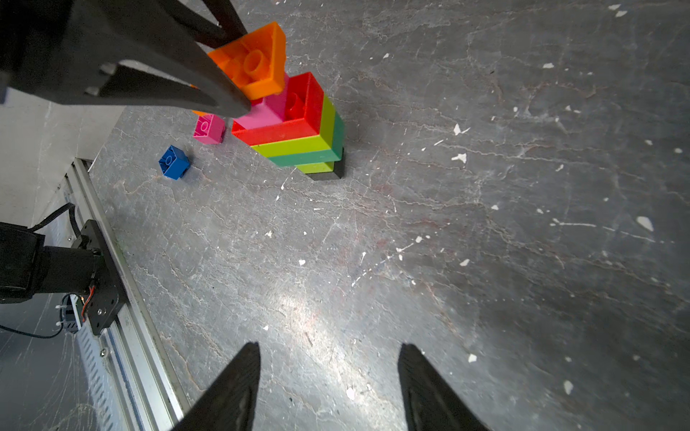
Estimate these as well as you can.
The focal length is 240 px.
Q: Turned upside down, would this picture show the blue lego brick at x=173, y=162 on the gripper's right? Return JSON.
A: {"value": "yes"}
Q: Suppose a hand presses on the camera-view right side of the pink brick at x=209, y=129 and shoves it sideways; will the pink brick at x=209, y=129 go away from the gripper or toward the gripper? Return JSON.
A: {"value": "away from the gripper"}
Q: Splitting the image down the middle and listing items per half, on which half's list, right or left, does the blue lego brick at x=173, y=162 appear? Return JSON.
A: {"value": "left"}
